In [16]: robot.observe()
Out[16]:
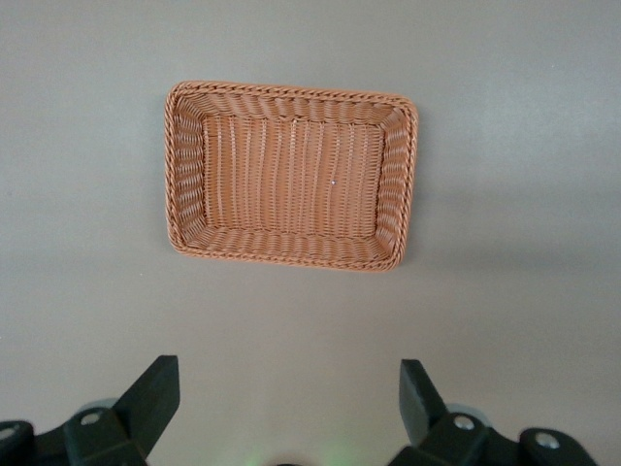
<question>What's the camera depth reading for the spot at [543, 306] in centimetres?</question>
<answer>60.7 cm</answer>
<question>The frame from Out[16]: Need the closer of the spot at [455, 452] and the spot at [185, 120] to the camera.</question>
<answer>the spot at [455, 452]</answer>
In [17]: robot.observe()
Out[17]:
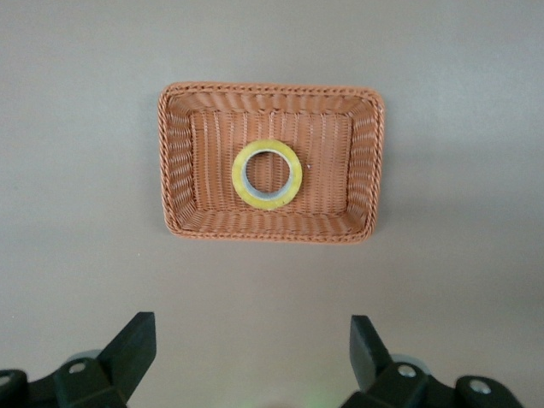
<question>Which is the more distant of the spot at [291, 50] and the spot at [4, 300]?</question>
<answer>the spot at [4, 300]</answer>
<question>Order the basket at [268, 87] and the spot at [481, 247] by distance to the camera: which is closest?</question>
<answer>the basket at [268, 87]</answer>
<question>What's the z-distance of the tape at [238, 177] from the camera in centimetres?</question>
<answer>54.2 cm</answer>
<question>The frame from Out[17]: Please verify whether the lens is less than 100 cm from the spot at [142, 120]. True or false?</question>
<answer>true</answer>
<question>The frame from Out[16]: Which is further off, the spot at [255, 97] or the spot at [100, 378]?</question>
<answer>the spot at [100, 378]</answer>
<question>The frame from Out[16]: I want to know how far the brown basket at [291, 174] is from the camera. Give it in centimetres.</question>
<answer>57.9 cm</answer>
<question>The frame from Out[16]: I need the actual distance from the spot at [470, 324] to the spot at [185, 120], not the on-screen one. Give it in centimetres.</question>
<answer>54.8 cm</answer>
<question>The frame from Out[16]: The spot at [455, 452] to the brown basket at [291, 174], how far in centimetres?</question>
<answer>51.5 cm</answer>
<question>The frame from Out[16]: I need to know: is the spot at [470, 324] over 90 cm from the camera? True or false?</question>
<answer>false</answer>
